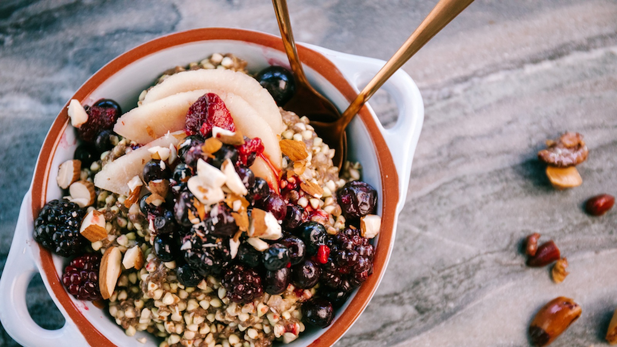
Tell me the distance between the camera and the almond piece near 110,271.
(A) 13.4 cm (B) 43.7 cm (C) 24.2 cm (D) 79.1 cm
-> C
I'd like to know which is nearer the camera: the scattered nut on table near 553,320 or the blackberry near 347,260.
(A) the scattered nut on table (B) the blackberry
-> B
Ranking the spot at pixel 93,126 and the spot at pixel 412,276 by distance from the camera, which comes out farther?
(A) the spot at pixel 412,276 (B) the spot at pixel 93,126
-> A
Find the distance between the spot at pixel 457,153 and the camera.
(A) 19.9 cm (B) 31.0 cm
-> B
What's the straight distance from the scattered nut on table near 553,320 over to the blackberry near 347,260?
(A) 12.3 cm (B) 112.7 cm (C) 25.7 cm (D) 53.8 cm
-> A
